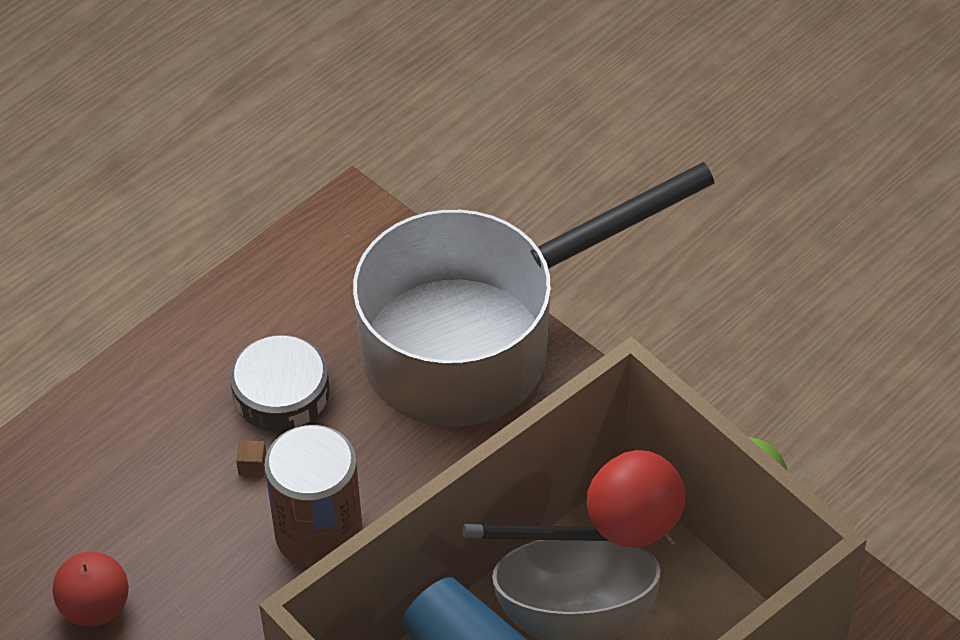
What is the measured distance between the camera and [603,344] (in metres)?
2.981

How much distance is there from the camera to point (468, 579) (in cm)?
201.0

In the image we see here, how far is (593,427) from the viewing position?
6.549 ft

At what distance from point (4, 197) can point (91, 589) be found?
1271mm

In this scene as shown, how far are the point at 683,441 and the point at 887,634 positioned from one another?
9.12 inches

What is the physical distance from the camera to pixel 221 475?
2.098 m

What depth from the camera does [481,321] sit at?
2.192 m

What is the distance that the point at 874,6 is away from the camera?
10.939ft

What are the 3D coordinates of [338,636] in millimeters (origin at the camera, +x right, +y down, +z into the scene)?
(-111, 248, 1912)

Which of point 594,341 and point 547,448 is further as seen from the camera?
point 594,341

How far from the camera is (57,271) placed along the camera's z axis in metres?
3.065

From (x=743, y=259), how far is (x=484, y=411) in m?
1.012

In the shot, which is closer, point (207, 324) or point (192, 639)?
point (192, 639)

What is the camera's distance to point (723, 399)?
2.927 meters

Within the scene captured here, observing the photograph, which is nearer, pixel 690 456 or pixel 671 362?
pixel 690 456

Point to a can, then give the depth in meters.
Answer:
[279, 383], 2.114 meters

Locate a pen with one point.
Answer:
(532, 532)

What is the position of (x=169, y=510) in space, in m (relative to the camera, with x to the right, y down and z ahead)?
(-0.264, 0.162, 2.076)

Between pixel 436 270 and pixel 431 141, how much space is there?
1000 millimetres
